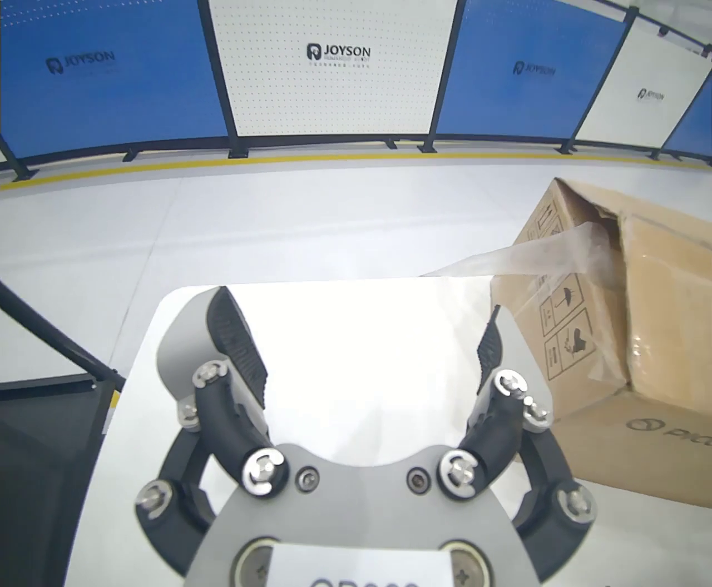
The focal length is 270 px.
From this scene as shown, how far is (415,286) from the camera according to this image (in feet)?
1.22

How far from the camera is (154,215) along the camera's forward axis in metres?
1.39

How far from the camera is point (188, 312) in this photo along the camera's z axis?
86 millimetres

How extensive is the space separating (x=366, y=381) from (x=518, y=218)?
174.6 centimetres

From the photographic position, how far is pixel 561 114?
83.65 inches

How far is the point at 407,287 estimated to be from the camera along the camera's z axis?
36.9cm

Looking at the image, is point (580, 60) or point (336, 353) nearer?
point (336, 353)

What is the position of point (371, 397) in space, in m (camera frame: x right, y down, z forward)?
(0.009, 0.106, 0.271)

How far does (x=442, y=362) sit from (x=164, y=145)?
224.7 cm

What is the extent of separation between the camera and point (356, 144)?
2.11m

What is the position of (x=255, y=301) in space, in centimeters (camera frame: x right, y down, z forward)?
(-13.6, 0.9, 33.5)

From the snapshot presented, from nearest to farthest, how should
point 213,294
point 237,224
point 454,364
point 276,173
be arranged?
point 213,294 < point 454,364 < point 237,224 < point 276,173

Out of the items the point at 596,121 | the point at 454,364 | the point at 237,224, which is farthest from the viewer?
the point at 596,121

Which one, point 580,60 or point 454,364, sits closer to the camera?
point 454,364

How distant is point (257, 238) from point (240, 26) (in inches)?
48.32

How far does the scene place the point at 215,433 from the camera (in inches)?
2.59

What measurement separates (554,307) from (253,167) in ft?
6.57

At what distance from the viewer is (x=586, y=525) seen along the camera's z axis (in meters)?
0.06

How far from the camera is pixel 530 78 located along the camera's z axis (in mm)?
1871

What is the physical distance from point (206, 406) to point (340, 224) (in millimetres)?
1454

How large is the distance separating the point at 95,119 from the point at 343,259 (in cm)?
175.6

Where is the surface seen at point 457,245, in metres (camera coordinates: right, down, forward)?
(0.508, -0.254, 1.414)

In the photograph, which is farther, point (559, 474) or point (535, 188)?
point (535, 188)
